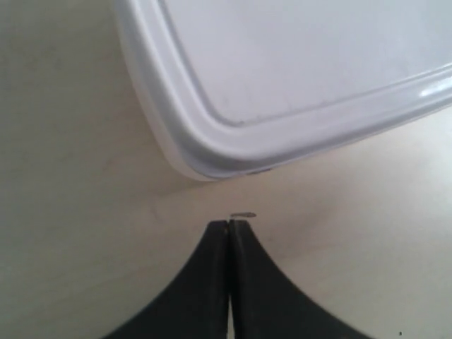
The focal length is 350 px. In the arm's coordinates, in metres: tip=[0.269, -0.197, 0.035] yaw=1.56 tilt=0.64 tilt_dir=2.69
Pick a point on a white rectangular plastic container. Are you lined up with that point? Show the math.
White rectangular plastic container: at (250, 86)
Spot straight below the gripper: (195, 241)
Offset right in the picture ≈ 0.007 m
Offset up in the picture ≈ 0.057 m
Picture right, in the arm's axes = (cos(yaw), sin(yaw)) = (cos(1.56), sin(1.56)) = (0.011, 1.000)
Picture up, in the arm's axes = (-sin(yaw), cos(yaw)) = (-1.000, 0.011)
Move = offset right × picture right + offset up × picture up = 0.007 × (0.011, 1.000) + 0.057 × (-1.000, 0.011) = (-0.057, 0.008) m
Goal = tip + move = (0.269, -0.197) + (-0.057, 0.008) = (0.212, -0.189) m
Distance to move = √((-0.057)² + 0.008²) = 0.058 m
Lined up (within 0.02 m)? 0.058 ≥ 0.02, so no
